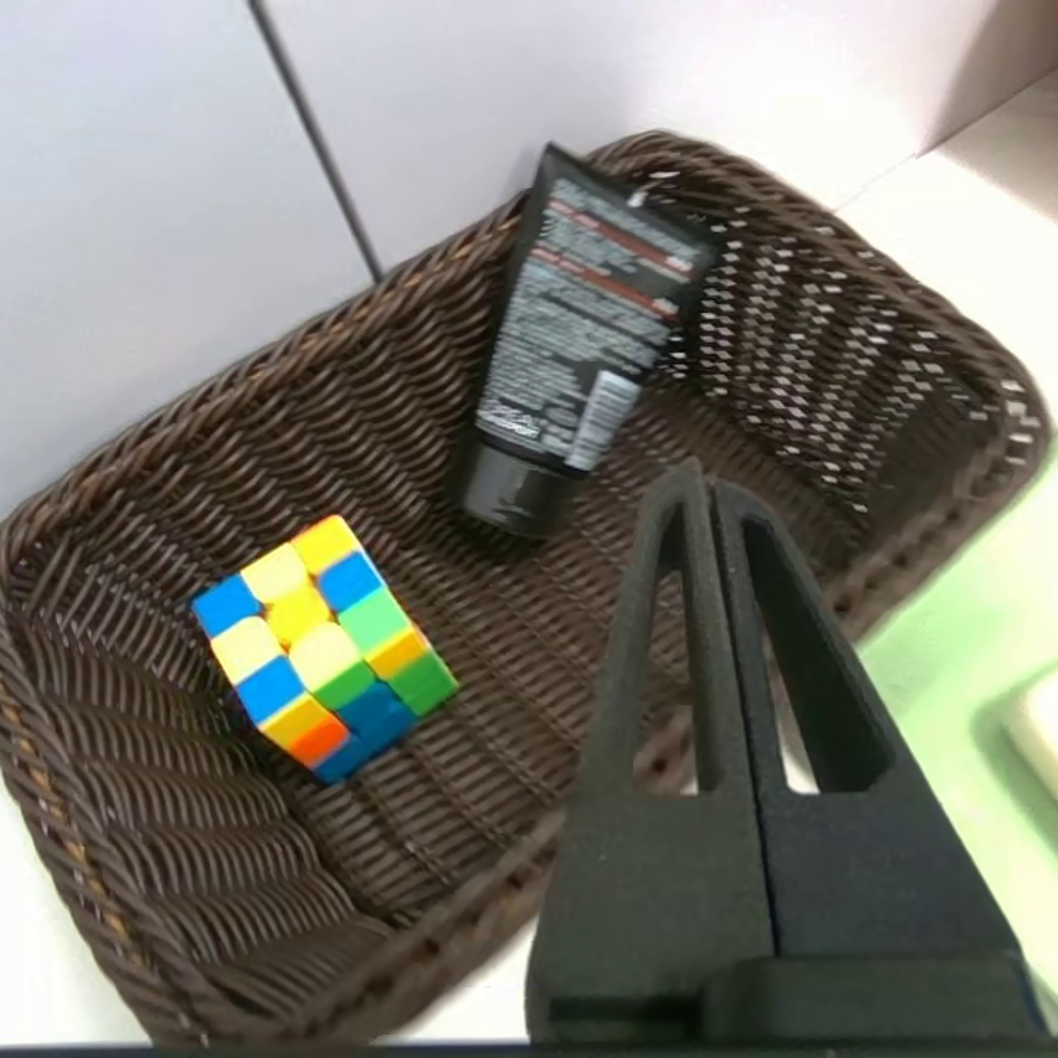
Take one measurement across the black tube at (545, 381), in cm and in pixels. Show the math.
True span ~ 13.0 cm
Edges: (481, 521), (635, 191)
Apparent span = sqrt((635 - 481)**2 + (521 - 191)**2) = 364 px
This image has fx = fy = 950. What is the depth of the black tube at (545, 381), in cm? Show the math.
Depth = focal length * true span / apparent span = 950 * 13.0 / 364 = 33.9 cm
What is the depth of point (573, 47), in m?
0.315
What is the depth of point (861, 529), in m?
0.363
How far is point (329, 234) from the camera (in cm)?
30.5
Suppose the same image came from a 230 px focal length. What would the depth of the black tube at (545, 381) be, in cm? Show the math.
Depth = focal length * true span / apparent span = 230 * 13.0 / 364 = 8.2 cm
